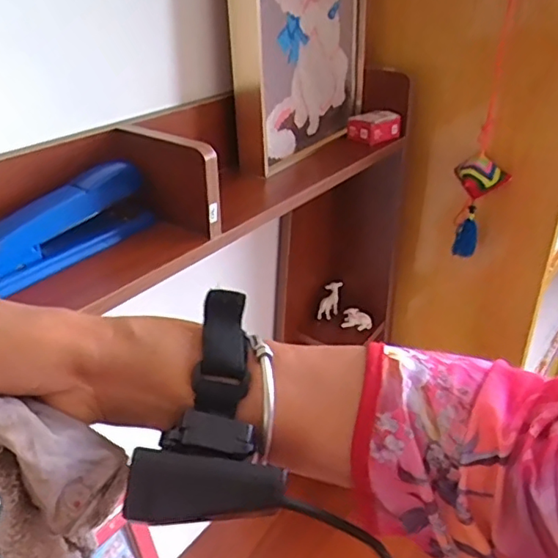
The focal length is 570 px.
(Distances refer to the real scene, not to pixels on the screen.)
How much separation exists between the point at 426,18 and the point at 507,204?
0.26m

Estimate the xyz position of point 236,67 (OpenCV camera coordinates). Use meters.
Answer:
(-0.041, -0.202, 0.541)

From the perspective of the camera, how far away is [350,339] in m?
0.83

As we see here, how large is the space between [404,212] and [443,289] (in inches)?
5.68

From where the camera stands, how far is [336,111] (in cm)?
68.5

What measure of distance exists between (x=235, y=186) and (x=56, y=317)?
1.178 ft

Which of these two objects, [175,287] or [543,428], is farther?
[175,287]

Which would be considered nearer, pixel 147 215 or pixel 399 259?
pixel 147 215

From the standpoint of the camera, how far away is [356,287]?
2.941ft

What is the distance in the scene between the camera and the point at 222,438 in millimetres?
258

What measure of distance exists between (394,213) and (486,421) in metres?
0.58

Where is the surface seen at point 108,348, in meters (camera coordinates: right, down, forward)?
(-0.080, 0.033, 0.269)

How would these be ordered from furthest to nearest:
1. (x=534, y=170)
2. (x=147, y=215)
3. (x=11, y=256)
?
(x=534, y=170) > (x=147, y=215) > (x=11, y=256)

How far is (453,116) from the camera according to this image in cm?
74.0

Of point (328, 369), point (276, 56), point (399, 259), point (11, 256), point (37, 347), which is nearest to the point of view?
point (37, 347)

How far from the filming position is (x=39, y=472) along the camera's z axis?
0.24 metres

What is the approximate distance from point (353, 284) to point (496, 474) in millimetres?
637

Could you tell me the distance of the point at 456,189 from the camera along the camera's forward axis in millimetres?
762

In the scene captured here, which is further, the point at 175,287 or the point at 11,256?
the point at 175,287

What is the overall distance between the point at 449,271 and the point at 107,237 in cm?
56.0

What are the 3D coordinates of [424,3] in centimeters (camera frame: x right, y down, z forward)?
(18.2, -34.3, 70.0)

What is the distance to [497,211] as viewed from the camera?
2.436 ft

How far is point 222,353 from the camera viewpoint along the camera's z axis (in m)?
0.28
